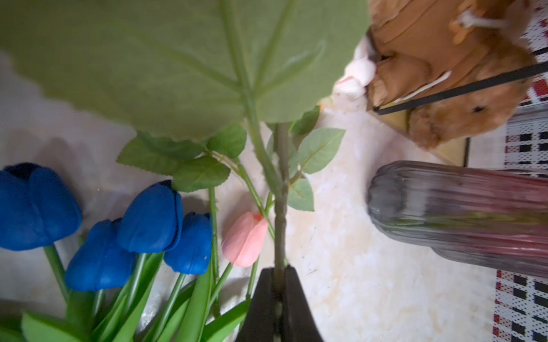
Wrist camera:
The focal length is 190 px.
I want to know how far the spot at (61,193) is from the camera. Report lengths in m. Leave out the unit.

0.115

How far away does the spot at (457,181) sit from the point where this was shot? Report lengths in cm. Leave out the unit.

19.6

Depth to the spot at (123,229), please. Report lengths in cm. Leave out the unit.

11.6

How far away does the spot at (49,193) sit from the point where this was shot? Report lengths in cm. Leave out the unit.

11.0

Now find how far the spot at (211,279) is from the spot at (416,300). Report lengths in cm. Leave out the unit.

35.9

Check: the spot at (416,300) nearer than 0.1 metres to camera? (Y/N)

N

